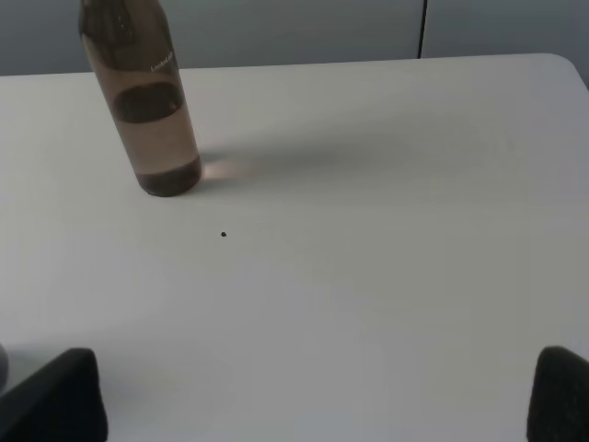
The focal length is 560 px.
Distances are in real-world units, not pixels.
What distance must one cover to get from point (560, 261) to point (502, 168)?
0.395 feet

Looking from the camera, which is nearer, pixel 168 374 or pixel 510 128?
pixel 168 374

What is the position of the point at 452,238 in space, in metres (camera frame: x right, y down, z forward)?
(0.136, 0.014, 0.491)

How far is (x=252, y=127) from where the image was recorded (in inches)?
24.29

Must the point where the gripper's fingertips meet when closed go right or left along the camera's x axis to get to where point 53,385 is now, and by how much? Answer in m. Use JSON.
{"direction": "left", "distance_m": 0.045}

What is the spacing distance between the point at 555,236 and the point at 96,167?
44.4 centimetres

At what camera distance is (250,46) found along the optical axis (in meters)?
0.838

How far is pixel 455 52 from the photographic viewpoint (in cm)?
85.0

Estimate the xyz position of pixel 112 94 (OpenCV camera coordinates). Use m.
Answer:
(-0.147, -0.102, 0.452)

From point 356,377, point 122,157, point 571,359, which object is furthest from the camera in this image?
point 122,157

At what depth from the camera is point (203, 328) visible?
436 mm

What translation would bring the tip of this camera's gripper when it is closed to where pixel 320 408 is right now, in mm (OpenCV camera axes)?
(14, 98, 268)

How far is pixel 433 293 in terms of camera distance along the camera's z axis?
0.451 metres

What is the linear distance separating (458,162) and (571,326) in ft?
0.652

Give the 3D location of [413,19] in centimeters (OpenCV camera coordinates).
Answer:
(16.8, -29.1, 81.2)

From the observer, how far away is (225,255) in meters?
0.487

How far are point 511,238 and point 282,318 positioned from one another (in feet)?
0.692

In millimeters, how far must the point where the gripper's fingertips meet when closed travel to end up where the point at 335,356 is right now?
304

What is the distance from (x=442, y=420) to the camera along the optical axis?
1.244 ft

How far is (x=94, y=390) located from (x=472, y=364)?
0.343 metres

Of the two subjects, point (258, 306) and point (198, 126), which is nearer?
point (258, 306)

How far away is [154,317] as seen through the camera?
0.446 meters

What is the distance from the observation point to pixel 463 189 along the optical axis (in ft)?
1.753

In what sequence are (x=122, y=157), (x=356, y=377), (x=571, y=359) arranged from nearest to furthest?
(x=571, y=359) → (x=356, y=377) → (x=122, y=157)

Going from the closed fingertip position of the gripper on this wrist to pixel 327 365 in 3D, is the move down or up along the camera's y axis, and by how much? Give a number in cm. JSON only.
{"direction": "down", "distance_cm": 7.5}

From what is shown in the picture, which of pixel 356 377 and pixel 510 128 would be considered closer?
pixel 356 377

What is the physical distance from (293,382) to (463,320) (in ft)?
0.457
